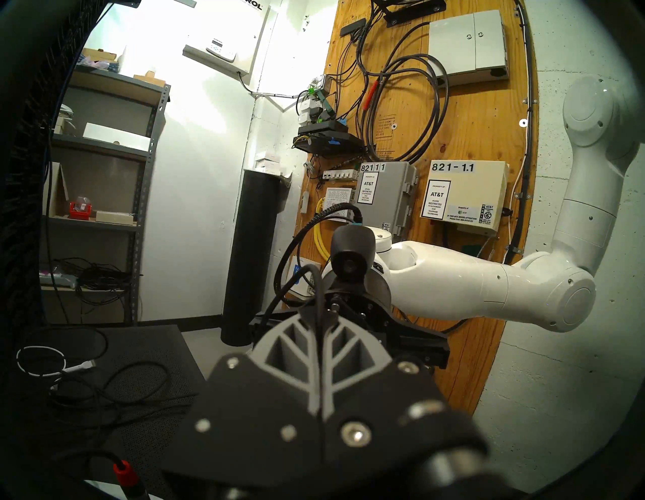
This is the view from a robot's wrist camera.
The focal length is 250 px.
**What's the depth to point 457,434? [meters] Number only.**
0.048

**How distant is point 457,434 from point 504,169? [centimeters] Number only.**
88.0

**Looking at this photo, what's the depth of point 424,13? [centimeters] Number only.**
100.2

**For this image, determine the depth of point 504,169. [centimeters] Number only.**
68.4

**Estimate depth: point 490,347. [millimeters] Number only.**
806

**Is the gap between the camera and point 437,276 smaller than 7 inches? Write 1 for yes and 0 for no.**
0

